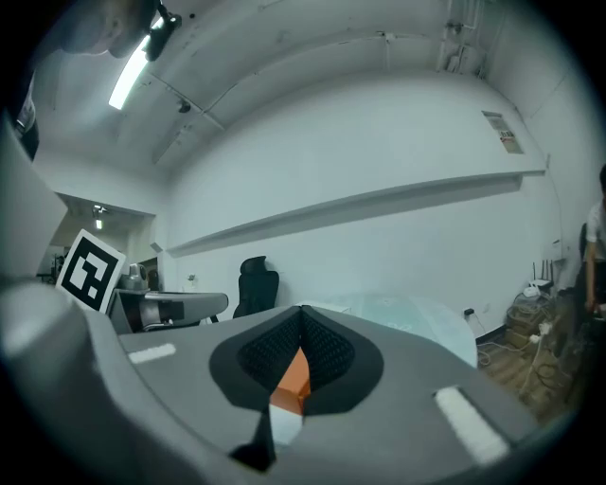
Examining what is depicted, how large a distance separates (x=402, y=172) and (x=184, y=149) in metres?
3.208

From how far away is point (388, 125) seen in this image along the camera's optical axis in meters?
0.909

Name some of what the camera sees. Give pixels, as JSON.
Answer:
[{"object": "orange box", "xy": [294, 378]}]

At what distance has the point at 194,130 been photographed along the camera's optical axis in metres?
1.567

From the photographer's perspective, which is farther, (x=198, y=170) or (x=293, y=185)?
(x=198, y=170)

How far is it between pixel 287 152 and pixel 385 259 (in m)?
1.260

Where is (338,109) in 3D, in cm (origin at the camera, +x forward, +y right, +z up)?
(106.9, 33.3, 124.8)

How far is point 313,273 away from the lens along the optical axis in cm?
120.8

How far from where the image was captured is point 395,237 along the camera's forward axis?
3.288 ft

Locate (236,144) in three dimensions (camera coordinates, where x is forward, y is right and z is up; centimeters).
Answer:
(149.6, -84.1, 118.9)

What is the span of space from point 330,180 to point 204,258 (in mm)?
1881

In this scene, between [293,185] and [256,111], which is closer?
[293,185]

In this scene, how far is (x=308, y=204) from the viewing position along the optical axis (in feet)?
3.641

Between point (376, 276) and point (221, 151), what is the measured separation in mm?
2314

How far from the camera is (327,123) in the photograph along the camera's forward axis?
43.26 inches

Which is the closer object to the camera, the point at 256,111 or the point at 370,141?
the point at 370,141

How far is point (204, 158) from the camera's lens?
1.732 m

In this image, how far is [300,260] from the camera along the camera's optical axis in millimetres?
1263
